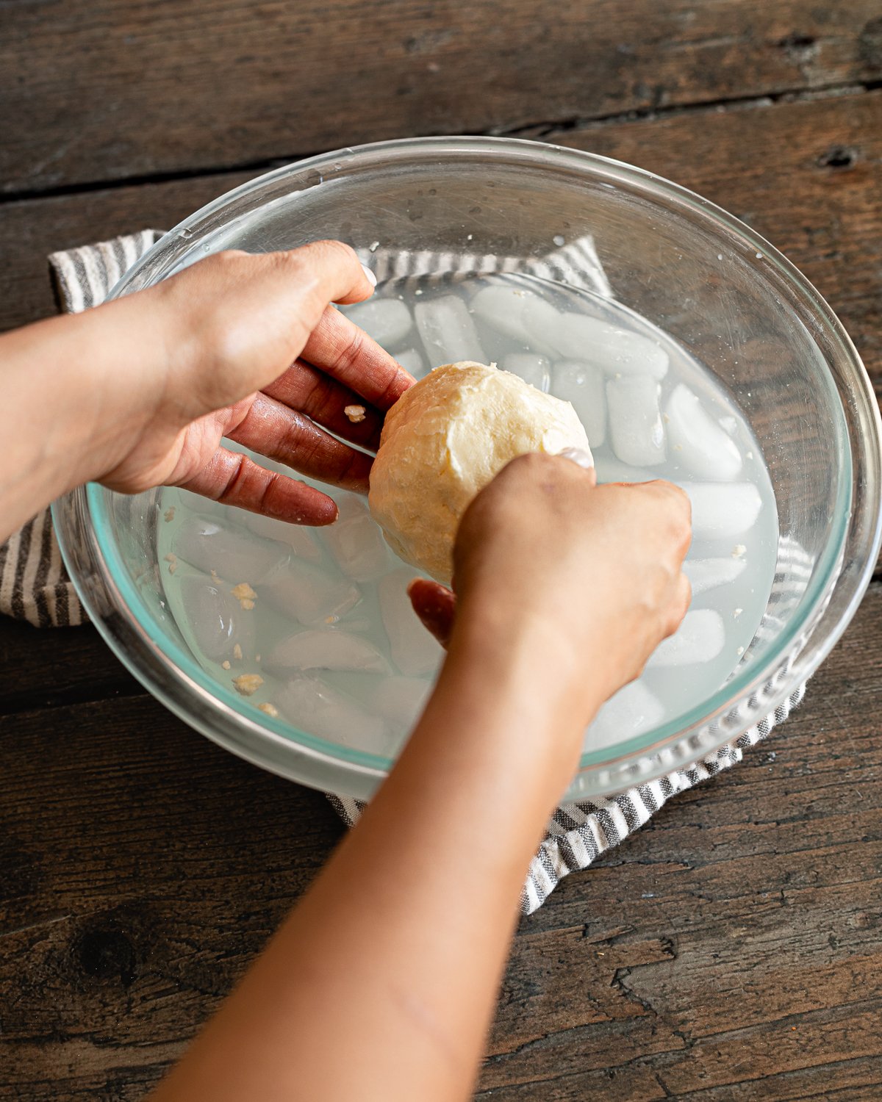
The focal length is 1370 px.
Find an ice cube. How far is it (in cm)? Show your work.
Position in the image: (608, 346)
Opposite edges: (549, 330), (667, 366)
Apparent size = sqrt((667 - 549)**2 + (366 - 330)**2) = 123 px
Physical size ~ 5.1 cm
Depth = focal length * physical size / apparent size = 1370 * 5.1 / 123 = 56.8 cm
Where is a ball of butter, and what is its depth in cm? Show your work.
Position in the image: (456, 454)
Opposite edges: (384, 533), (527, 383)
Apparent size = sqrt((527 - 384)**2 + (533 - 383)**2) = 207 px
Physical size ~ 7.3 cm
Depth = focal length * physical size / apparent size = 1370 * 7.3 / 207 = 48.3 cm
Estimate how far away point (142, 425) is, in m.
0.438
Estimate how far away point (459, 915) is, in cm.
34.3
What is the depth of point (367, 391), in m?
0.536
